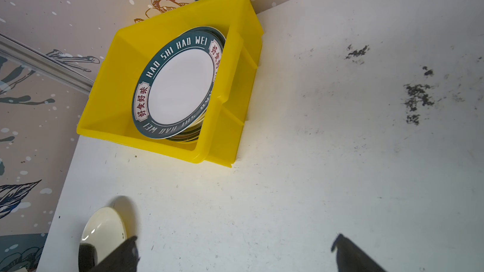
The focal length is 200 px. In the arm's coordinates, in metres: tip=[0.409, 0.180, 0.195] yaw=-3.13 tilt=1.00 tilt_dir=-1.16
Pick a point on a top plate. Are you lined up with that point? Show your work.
Top plate: at (172, 94)
Spot straight below the gripper: (314, 235)
Error right in the picture: about -0.176 m
Error up in the picture: about 0.197 m
Picture right, in the arm's axes = (cos(yaw), sin(yaw)) = (cos(-3.13), sin(-3.13)) = (-1.000, -0.012)
Picture up, in the arm's axes = (-sin(yaw), cos(yaw)) = (0.012, -1.000)
Move = error right * picture right + error up * picture up = -0.176 * (-1.000, -0.012) + 0.197 * (0.012, -1.000) = (0.178, -0.195) m
Goal = tip + move = (0.409, 0.180) + (0.178, -0.195) = (0.587, -0.015) m
Distance to move = sqrt(0.178^2 + (-0.195)^2) = 0.264 m
Lined up (within 0.02 m)? 0.264 >= 0.02, so no
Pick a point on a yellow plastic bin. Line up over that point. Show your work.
Yellow plastic bin: at (223, 11)
Spot straight below the gripper: (314, 235)
Error right in the picture: about -0.074 m
Error up in the picture: about 0.308 m
Picture right, in the arm's axes = (cos(yaw), sin(yaw)) = (cos(-3.13), sin(-3.13)) = (-1.000, -0.012)
Picture up, in the arm's axes = (-sin(yaw), cos(yaw)) = (0.012, -1.000)
Move = error right * picture right + error up * picture up = -0.074 * (-1.000, -0.012) + 0.308 * (0.012, -1.000) = (0.078, -0.307) m
Goal = tip + move = (0.409, 0.180) + (0.078, -0.307) = (0.487, -0.127) m
Distance to move = sqrt(0.078^2 + (-0.307)^2) = 0.317 m
Already lined up (within 0.02 m)? 0.317 >= 0.02, so no
